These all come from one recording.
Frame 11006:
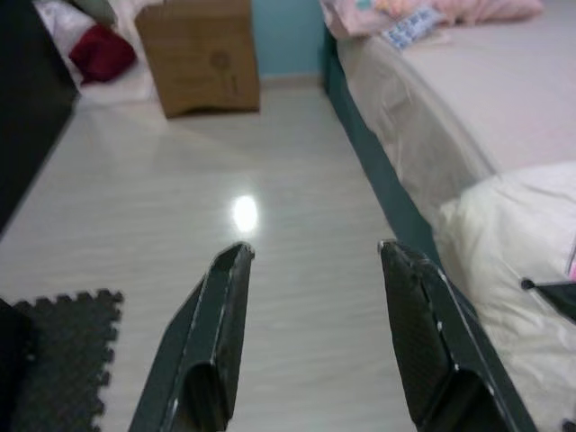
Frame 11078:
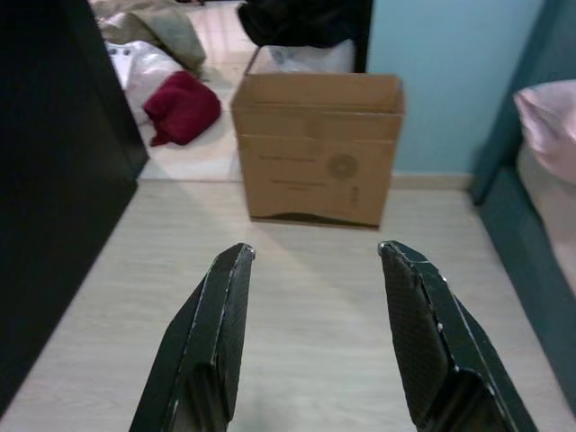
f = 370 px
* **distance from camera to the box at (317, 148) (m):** 0.89
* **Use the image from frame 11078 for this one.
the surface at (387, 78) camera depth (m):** 0.91
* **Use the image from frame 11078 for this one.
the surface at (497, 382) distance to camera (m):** 0.06
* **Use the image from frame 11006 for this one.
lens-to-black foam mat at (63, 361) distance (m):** 0.84
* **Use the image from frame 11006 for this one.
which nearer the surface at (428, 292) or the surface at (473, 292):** surface at (428, 292)
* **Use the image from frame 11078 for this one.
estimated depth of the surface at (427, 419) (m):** 0.07
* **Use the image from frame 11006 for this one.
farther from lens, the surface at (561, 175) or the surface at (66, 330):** surface at (66, 330)
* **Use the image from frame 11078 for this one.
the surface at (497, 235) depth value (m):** 0.99
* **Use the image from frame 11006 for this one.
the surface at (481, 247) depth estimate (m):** 0.53
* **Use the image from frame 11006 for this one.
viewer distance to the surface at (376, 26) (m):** 1.03
